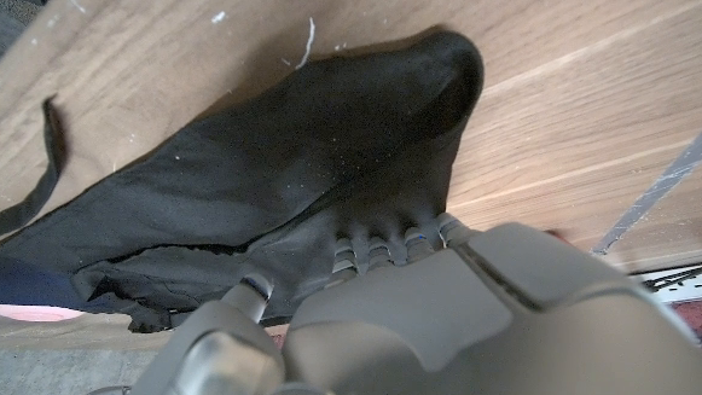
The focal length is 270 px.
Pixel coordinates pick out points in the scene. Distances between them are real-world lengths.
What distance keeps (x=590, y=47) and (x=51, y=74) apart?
0.715 ft

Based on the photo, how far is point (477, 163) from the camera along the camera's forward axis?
17.8 centimetres

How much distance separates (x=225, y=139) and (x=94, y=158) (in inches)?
3.32

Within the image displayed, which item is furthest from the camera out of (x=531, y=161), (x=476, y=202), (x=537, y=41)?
(x=476, y=202)

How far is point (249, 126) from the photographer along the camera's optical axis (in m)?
0.12

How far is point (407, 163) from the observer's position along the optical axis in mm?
136

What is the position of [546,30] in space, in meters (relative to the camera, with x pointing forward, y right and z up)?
(0.109, 0.076, 0.060)

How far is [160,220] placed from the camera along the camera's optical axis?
0.16 metres

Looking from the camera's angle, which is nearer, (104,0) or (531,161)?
(104,0)

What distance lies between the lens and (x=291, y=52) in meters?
0.10

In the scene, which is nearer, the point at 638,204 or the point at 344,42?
the point at 344,42

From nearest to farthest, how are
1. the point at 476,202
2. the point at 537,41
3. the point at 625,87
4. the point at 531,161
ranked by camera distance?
the point at 537,41, the point at 625,87, the point at 531,161, the point at 476,202

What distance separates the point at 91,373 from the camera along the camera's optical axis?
2.583ft

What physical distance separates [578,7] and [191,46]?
14.3cm

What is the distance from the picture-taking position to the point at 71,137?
125mm

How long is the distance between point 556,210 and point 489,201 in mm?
78

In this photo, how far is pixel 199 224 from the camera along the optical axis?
0.550 ft

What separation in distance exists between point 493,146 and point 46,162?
0.823ft

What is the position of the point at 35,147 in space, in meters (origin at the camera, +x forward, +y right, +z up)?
(0.128, -0.159, 0.023)

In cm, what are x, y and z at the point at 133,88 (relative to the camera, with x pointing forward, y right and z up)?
(10.9, -9.1, 4.2)

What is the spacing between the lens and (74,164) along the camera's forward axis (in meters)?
0.14

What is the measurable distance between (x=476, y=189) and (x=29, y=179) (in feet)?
0.93
